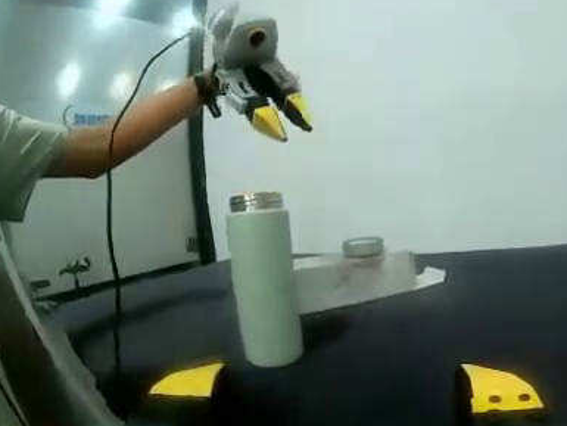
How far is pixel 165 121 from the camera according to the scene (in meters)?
0.429

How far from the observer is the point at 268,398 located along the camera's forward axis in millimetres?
221

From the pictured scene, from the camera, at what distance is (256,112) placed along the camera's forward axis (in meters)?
0.339

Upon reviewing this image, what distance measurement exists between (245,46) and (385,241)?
0.597 meters

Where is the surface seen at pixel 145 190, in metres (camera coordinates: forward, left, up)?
(1.042, 0.503, 0.081)

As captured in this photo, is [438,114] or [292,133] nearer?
[438,114]

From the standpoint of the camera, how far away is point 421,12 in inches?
25.07

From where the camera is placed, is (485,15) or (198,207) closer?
(485,15)

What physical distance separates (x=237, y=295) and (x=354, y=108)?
0.659m

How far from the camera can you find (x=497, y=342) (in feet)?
0.724

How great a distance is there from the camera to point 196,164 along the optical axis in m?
1.191

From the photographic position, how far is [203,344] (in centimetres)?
35.2

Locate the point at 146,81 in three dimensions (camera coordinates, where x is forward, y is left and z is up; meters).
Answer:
(1.035, 0.543, 0.491)

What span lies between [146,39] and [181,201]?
67.3cm

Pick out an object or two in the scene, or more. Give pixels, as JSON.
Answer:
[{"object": "flat clear tray", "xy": [357, 279]}]

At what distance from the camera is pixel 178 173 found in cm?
115.3

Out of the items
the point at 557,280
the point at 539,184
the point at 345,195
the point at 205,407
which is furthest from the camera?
the point at 345,195

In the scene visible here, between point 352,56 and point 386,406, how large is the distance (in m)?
0.834
